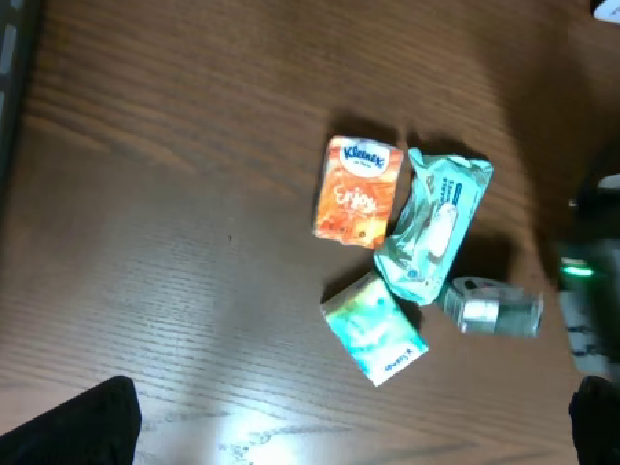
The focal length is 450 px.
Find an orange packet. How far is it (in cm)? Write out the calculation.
Pixel: (362, 163)
Endpoints: (344, 242), (368, 139)
Apparent size = √((368 − 344)² + (242 − 139)²) = 106 px
Actual size ≈ 7.5 cm
Depth = focal length × actual size ÷ apparent size = 450 × 7.5 ÷ 106 = 31.8 cm
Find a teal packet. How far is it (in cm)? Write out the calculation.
Pixel: (417, 253)
Endpoints: (405, 298), (452, 156)
Apparent size = √((452 − 405)² + (298 − 156)²) = 150 px
Actual size ≈ 11.0 cm
Depth = focal length × actual size ÷ apparent size = 450 × 11.0 ÷ 150 = 33.0 cm
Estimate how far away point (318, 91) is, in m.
0.327
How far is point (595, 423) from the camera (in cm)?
8.3
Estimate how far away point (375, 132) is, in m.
0.341
